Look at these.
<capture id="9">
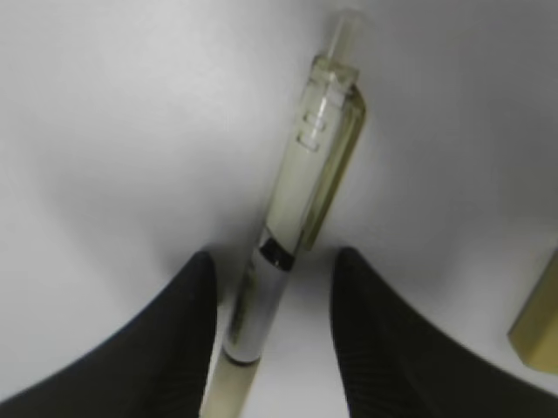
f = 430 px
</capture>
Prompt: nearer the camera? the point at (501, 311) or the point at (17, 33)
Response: That would be the point at (17, 33).

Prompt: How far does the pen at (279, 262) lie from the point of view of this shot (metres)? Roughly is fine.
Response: About 0.11 meters.

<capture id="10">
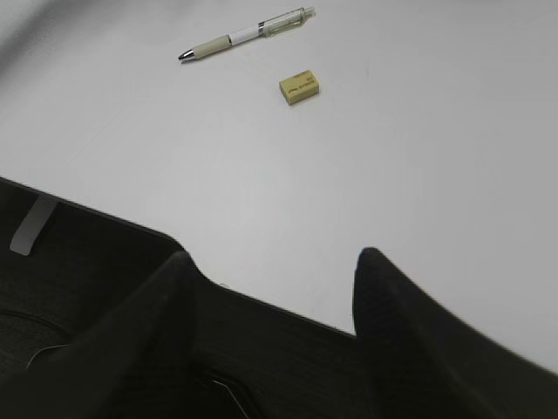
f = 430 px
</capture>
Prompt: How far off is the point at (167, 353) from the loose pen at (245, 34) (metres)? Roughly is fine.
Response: Roughly 0.38 meters.

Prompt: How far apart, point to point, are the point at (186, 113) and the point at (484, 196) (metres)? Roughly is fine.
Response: The distance is about 0.27 meters.

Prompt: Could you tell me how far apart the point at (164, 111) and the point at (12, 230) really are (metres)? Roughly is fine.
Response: That's roughly 0.88 meters.

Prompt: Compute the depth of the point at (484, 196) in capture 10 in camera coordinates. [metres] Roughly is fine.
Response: Roughly 0.34 meters from the viewpoint.

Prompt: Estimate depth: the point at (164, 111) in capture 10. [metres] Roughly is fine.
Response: The camera is 0.40 meters from the point at (164, 111) in capture 10.

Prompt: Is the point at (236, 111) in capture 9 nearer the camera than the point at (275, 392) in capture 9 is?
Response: Yep.

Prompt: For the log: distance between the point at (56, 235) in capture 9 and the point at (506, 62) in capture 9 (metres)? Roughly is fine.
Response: My estimate is 0.12 meters.

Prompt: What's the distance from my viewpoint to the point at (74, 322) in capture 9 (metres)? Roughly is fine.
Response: About 0.12 meters.

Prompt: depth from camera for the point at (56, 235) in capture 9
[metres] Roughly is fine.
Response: 0.11 meters from the camera.

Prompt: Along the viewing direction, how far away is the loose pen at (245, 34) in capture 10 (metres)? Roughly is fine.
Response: About 0.43 meters.

